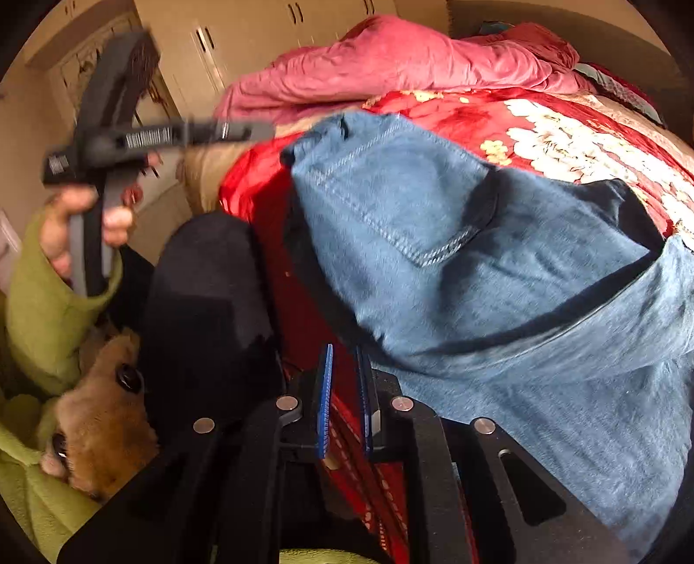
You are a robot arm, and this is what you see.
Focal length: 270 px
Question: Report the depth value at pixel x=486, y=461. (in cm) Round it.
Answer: Maybe 5 centimeters.

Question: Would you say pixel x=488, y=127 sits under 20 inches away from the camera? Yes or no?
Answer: yes

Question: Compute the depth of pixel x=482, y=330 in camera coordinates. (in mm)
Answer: 115 millimeters or so.

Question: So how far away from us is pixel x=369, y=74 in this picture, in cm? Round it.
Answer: Pixel x=369, y=74 sits about 41 centimeters away.

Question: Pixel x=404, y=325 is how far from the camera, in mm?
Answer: It's roughly 127 millimeters from the lens.

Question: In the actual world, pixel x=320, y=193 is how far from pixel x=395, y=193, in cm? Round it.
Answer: Roughly 5 centimeters in a straight line.

